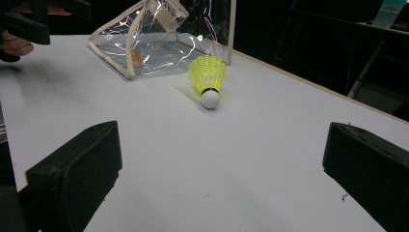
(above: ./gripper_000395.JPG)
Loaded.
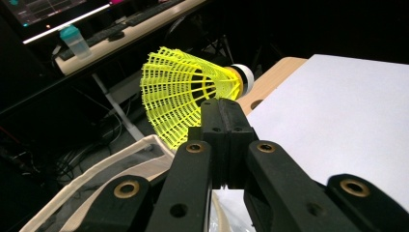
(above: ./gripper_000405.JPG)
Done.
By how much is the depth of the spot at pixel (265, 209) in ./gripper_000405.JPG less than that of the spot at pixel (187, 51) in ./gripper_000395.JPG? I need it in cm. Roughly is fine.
43

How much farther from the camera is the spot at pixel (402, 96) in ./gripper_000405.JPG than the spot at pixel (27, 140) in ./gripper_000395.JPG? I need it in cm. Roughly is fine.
21

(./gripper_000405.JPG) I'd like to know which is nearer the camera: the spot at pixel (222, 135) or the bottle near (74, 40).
spot at pixel (222, 135)

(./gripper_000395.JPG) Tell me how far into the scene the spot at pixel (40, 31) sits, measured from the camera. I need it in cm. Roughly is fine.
23

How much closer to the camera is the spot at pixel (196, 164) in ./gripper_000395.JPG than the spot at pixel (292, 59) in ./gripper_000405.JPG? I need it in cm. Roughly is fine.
45

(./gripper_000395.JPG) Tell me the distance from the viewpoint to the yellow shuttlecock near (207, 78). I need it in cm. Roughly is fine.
32

